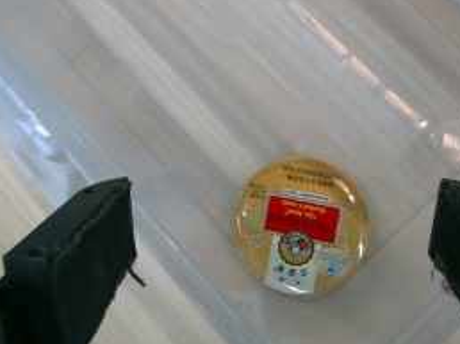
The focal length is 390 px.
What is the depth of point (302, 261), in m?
0.19
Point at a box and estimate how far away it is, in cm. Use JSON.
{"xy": [170, 73], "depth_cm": 23.7}
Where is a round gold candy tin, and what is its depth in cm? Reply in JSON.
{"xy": [300, 225], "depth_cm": 19.5}
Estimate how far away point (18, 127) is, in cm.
13.4
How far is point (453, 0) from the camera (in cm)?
23.1
